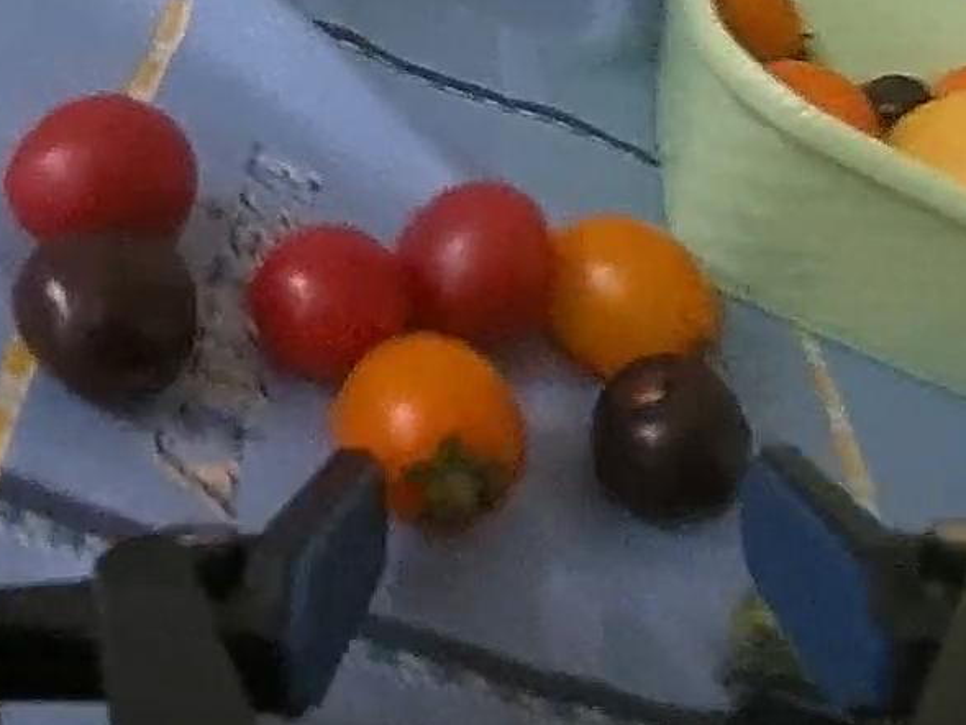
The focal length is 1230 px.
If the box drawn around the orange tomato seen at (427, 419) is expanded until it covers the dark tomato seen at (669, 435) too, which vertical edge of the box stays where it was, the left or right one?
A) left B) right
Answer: A) left
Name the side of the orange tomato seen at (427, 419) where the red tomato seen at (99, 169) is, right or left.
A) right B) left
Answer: B) left
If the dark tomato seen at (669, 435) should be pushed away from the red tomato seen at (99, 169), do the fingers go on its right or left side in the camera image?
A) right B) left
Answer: B) left
